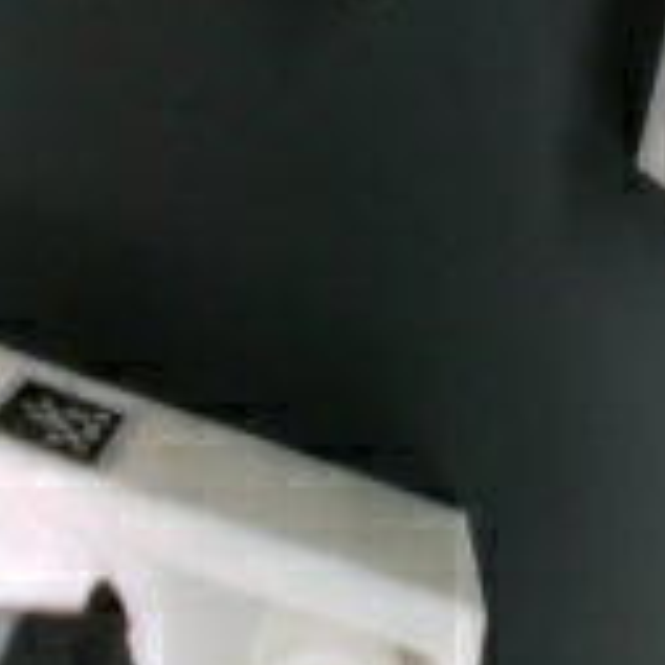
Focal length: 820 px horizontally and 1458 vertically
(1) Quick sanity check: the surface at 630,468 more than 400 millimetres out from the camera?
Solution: No.
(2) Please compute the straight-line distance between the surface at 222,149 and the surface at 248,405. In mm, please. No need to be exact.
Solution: 31 millimetres.
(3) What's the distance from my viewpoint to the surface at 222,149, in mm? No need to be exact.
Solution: 174 millimetres.
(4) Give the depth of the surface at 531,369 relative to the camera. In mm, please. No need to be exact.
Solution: 176 millimetres.
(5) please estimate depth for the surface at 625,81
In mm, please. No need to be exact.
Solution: 168 millimetres.
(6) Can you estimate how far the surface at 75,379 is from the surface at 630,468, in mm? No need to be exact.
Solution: 118 millimetres.
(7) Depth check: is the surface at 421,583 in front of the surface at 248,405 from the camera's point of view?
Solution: Yes.
